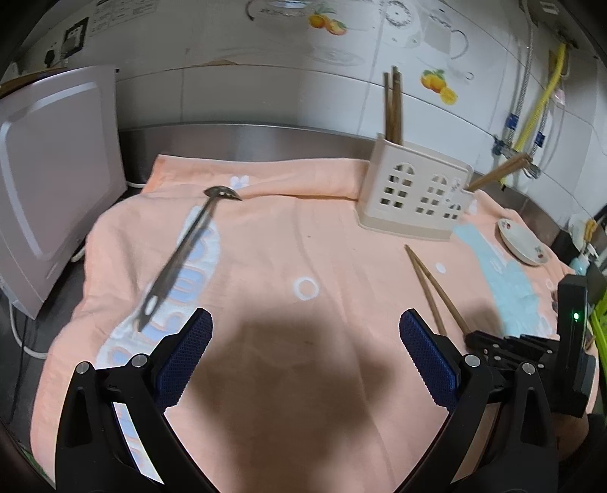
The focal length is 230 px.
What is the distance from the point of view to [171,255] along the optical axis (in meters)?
0.233

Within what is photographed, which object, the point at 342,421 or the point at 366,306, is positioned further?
the point at 366,306

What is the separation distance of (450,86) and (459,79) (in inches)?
1.40

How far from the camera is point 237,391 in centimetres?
15.1

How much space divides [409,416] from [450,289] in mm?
196

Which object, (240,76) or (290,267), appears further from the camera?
(240,76)

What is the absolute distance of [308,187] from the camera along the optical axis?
381mm

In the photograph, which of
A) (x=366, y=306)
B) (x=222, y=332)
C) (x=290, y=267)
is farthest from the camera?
(x=290, y=267)

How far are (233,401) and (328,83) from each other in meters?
0.447

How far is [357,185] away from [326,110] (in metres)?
0.148

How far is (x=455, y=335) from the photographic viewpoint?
0.724ft

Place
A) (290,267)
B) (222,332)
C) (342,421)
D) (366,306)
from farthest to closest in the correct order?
(290,267)
(366,306)
(222,332)
(342,421)

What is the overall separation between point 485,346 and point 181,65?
0.587 meters

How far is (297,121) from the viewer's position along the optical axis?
37.2cm

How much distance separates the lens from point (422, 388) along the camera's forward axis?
170mm

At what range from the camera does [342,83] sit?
33.0cm

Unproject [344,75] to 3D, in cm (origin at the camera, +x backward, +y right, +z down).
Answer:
(-32.0, 6.6, -29.0)

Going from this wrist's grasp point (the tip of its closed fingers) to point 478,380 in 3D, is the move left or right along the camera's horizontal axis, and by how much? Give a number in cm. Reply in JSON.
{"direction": "right", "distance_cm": 5.7}

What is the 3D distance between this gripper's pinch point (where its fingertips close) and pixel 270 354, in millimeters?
84

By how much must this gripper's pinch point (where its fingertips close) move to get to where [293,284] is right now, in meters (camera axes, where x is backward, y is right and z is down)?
(-0.116, -0.013, 0.007)

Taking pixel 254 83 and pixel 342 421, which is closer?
pixel 342 421

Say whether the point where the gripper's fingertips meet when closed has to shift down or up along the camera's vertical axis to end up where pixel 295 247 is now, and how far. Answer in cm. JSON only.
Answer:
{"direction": "up", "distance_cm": 3.1}

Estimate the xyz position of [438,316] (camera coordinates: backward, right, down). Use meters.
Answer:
(-0.239, 0.160, 0.085)

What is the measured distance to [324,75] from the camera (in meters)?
0.318

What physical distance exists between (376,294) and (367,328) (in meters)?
0.049

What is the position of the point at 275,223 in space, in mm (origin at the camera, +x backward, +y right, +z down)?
(-325, -41, -30)

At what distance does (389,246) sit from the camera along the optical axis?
1.094 feet
